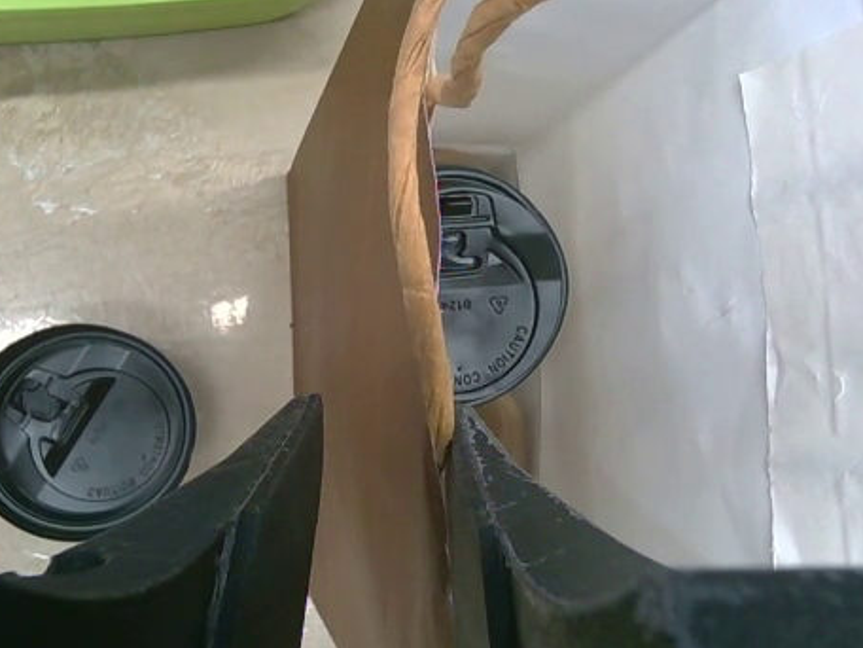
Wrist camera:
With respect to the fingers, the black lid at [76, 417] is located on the left.
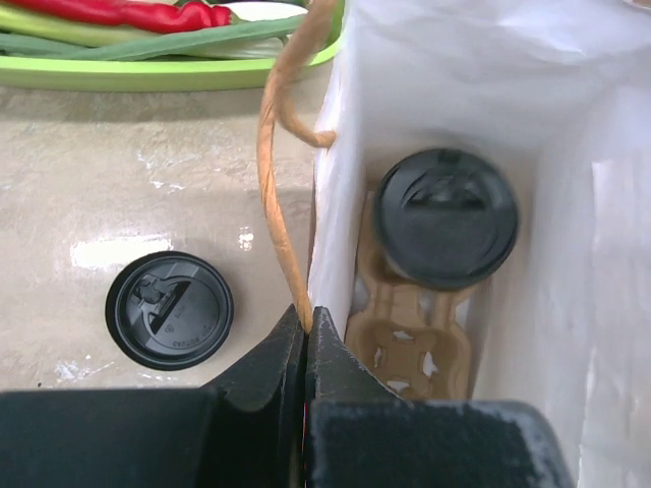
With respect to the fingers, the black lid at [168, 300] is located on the left.
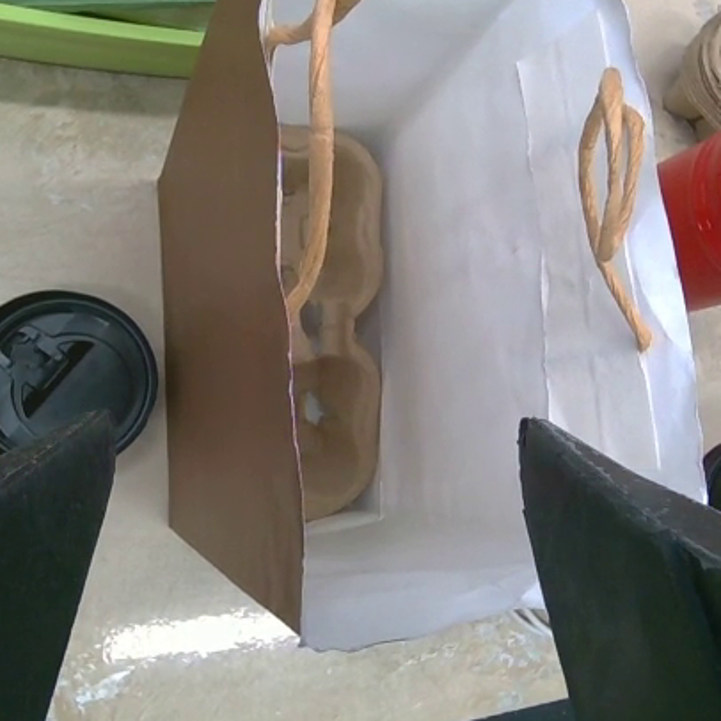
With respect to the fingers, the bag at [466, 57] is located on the right.
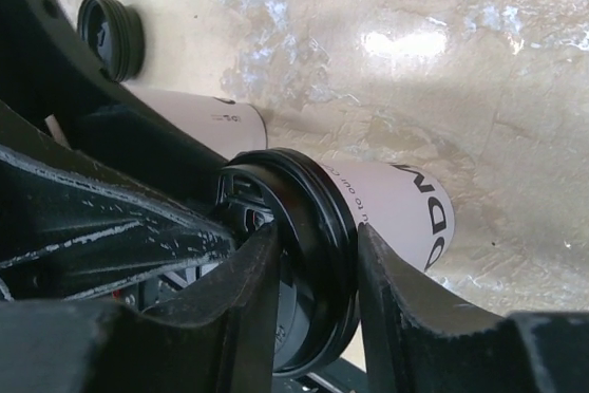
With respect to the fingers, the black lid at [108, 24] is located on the left.
